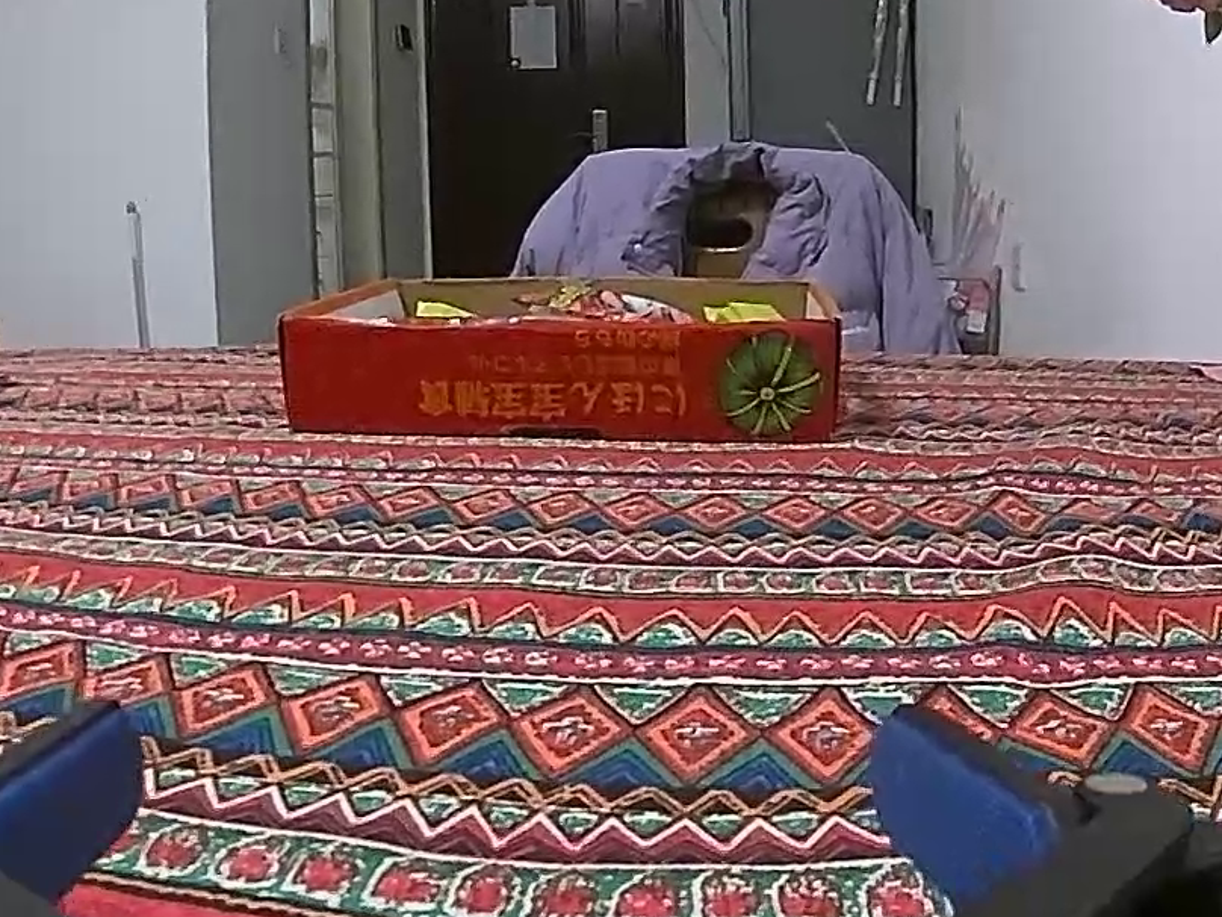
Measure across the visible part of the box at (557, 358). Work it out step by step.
Physical span ~ 32.8 cm
Edges: (278, 355), (842, 362)
Apparent span = sqrt((842 - 278)**2 + (362 - 355)**2) = 564 px
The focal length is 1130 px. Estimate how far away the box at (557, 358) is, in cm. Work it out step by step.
Distance from the camera = focal length * physical span / apparent span = 1130 * 32.8 / 564 = 65.7 cm
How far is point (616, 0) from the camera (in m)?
4.808
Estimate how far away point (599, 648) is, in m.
0.365
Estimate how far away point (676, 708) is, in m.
0.325
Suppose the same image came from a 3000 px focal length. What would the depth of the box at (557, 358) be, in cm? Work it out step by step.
Distance from the camera = focal length * physical span / apparent span = 3000 * 32.8 / 564 = 174.5 cm
